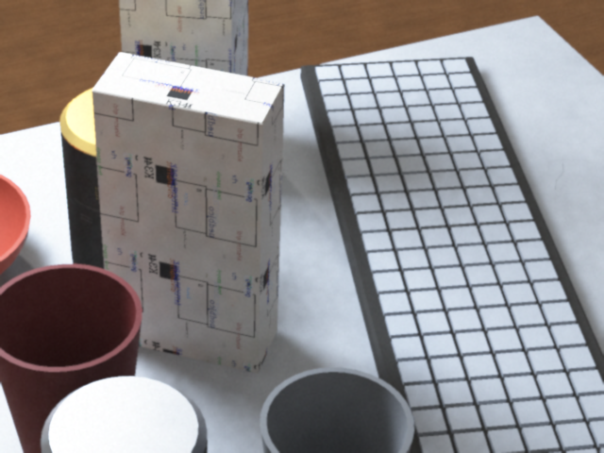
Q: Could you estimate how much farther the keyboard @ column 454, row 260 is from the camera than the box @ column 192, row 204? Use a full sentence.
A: Along the optical axis, the keyboard @ column 454, row 260 is offset behind the box @ column 192, row 204 by 0.123 m.
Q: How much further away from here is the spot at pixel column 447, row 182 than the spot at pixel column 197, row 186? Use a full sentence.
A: With the spot at pixel column 197, row 186 set to zero depth, the spot at pixel column 447, row 182 sits at 0.192 m.
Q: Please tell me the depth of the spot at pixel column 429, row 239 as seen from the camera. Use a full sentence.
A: The z-distance from the camera to the spot at pixel column 429, row 239 is 0.898 m.
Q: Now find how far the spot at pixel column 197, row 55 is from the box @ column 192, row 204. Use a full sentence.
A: The 3D distance between the box @ column 192, row 204 and the spot at pixel column 197, row 55 comes to 0.158 m.
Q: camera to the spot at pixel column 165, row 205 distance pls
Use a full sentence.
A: Along the camera's viewing axis, the spot at pixel column 165, row 205 is 0.765 m out.
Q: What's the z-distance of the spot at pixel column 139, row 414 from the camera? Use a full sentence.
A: The spot at pixel column 139, row 414 has a depth from the camera of 0.650 m.
